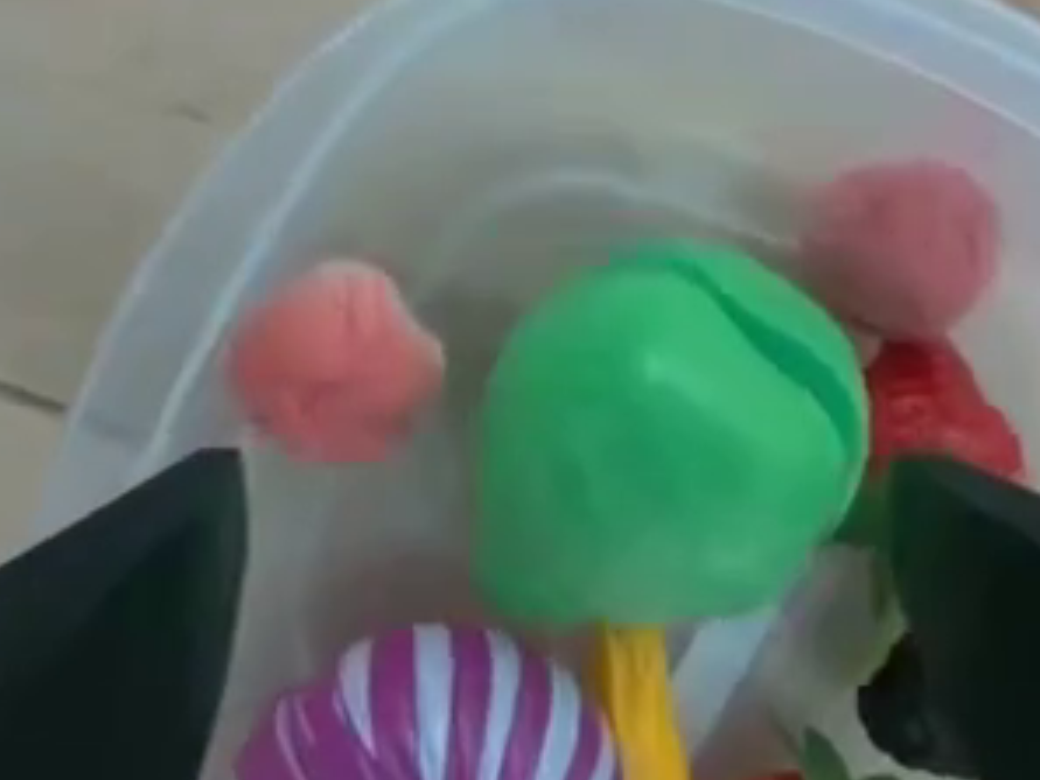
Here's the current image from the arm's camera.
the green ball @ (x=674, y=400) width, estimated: 5 centimetres
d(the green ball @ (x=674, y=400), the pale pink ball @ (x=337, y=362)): 4 centimetres
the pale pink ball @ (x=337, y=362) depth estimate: 14 centimetres
